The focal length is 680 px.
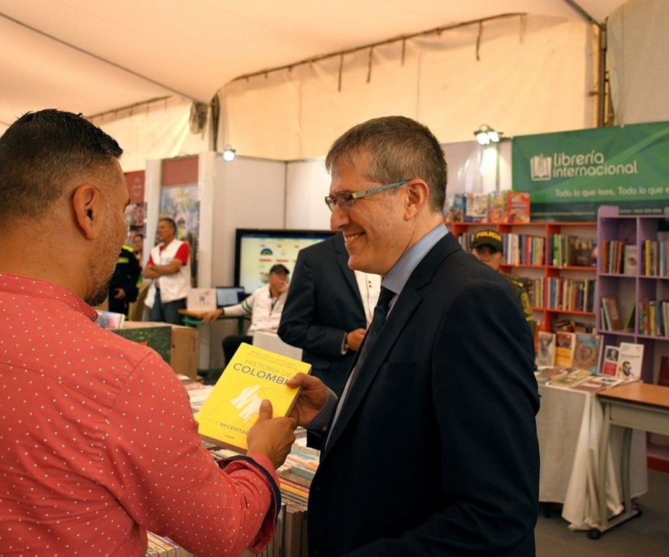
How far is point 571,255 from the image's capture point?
660 centimetres

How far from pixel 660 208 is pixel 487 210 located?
5.69ft

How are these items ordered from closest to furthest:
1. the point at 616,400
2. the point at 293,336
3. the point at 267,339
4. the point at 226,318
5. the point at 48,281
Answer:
the point at 48,281 → the point at 293,336 → the point at 616,400 → the point at 267,339 → the point at 226,318

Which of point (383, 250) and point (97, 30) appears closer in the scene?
point (383, 250)

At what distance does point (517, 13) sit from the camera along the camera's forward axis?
7055 mm

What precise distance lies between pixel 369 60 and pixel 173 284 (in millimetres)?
3747

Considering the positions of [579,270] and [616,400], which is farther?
[579,270]

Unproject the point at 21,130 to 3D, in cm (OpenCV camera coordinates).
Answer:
(-50, -23, 107)

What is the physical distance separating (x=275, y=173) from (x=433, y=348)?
844 cm

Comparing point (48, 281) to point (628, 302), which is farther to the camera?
point (628, 302)

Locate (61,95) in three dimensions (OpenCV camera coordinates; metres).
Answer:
(-4.66, -3.12, 11.56)

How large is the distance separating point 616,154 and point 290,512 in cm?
545

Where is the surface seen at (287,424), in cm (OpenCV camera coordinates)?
(-11, 32, 151)

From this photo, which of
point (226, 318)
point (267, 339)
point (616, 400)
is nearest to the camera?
point (616, 400)

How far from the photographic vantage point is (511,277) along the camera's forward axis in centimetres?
495

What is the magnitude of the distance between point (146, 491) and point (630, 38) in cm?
641

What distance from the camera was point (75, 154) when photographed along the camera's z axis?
3.49 ft

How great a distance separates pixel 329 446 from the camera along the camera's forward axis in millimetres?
1397

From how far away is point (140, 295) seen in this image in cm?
949

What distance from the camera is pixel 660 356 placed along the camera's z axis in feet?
19.9

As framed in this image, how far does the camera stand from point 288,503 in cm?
179

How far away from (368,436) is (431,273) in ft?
1.13

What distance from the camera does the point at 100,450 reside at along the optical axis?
0.96 metres
